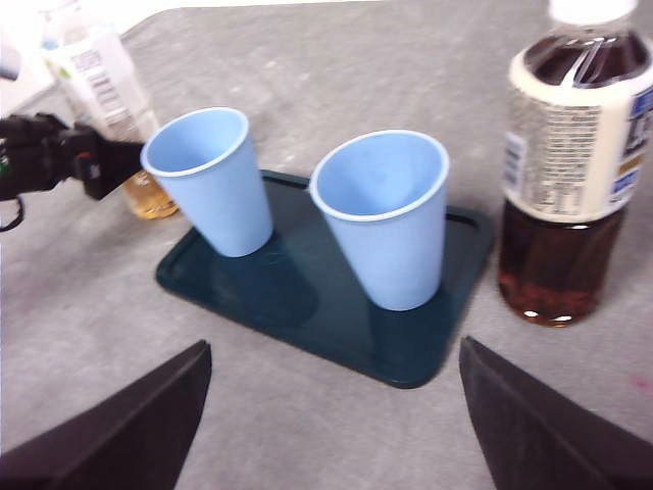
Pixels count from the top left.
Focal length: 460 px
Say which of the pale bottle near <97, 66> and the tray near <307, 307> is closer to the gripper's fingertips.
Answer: Of the two candidates, the pale bottle near <97, 66> and the tray near <307, 307>, the one nearest the TCP is the tray.
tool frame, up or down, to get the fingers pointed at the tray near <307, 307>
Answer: To aim directly at the tray near <307, 307>, the end effector must shift, in its own frame, down.
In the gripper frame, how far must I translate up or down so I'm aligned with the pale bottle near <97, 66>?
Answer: The up/down move of the end effector in its own frame that lines it up with the pale bottle near <97, 66> is 2.8 inches up.
